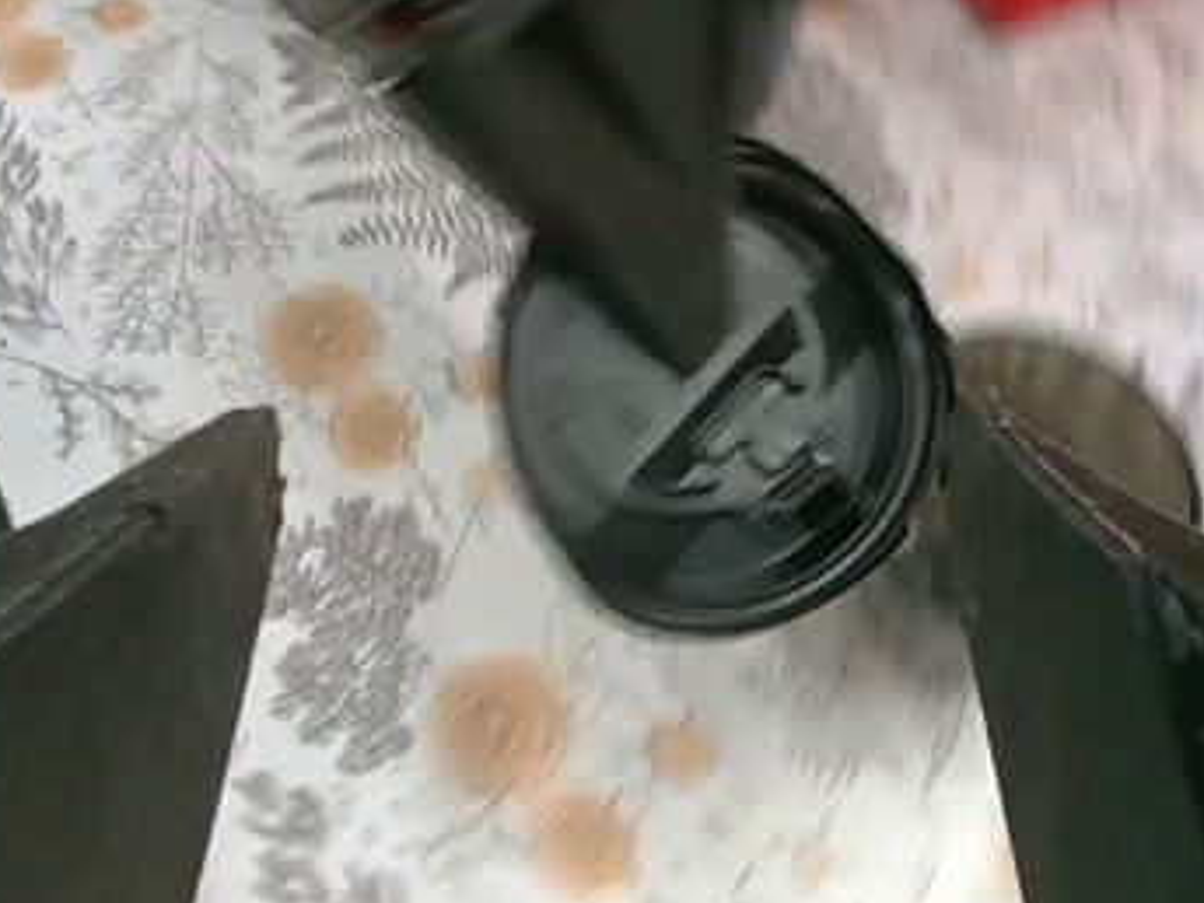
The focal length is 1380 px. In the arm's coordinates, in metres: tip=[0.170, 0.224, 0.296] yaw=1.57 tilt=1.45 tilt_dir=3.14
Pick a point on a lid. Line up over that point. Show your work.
Lid: at (719, 498)
Spot straight below the gripper: (602, 873)
Offset right in the image ≈ 0.021 m
Offset up in the image ≈ 0.038 m
Image right, in the arm's axes = (cos(yaw), sin(yaw)) = (cos(1.57), sin(1.57)) = (0.001, 1.000)
Image up, in the arm's axes = (-sin(yaw), cos(yaw)) = (-1.000, 0.001)
Move = offset right × image right + offset up × image up = 0.021 × (0.001, 1.000) + 0.038 × (-1.000, 0.001) = (-0.038, 0.021) m
Goal = tip + move = (0.170, 0.224) + (-0.038, 0.021) = (0.132, 0.245) m
Length of the move = √((-0.038)² + 0.021²) = 0.043 m
Lined up to begin with (within 0.02 m)? 0.043 ≥ 0.02, so no
